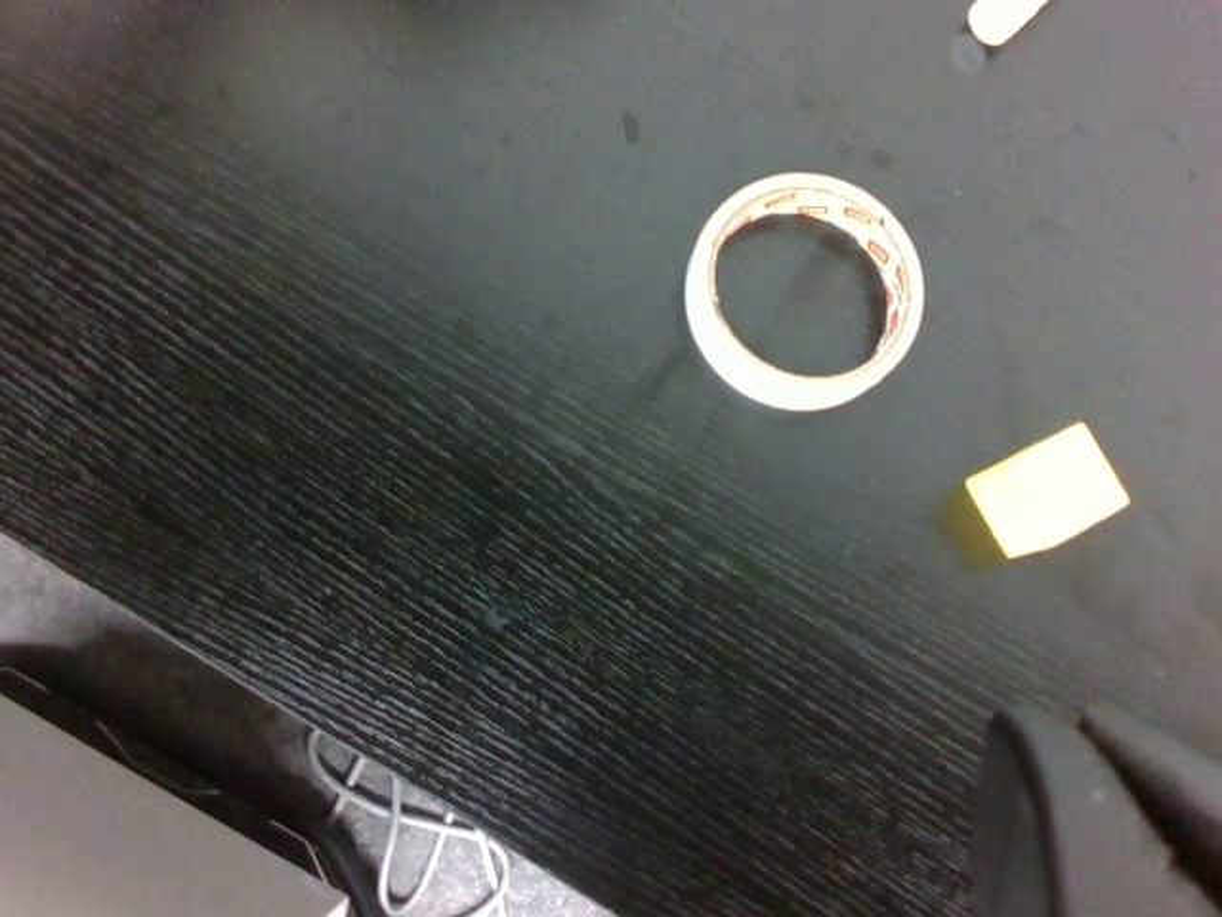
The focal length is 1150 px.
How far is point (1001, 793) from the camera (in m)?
0.107
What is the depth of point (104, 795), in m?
1.011
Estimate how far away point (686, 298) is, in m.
0.465
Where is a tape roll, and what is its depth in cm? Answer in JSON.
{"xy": [825, 199], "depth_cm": 47.3}
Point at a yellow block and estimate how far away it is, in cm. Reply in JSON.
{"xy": [1058, 488], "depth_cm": 43.9}
